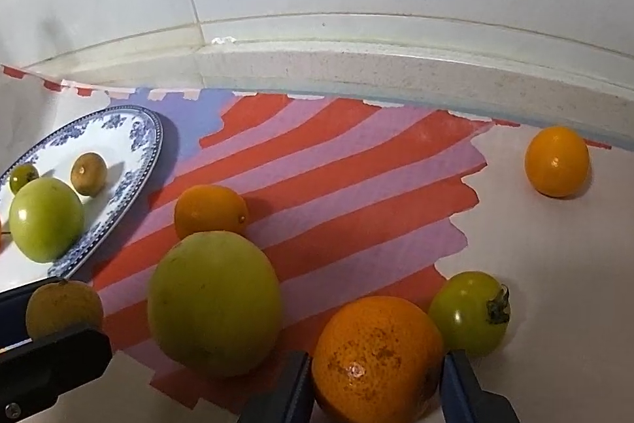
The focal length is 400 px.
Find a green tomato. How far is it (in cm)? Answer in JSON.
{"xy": [470, 311], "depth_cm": 12.5}
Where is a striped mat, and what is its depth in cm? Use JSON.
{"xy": [371, 168], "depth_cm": 20.7}
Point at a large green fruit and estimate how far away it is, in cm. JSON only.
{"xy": [215, 303], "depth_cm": 11.5}
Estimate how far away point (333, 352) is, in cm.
10.4
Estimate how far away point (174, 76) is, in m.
0.269
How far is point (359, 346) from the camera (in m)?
0.102
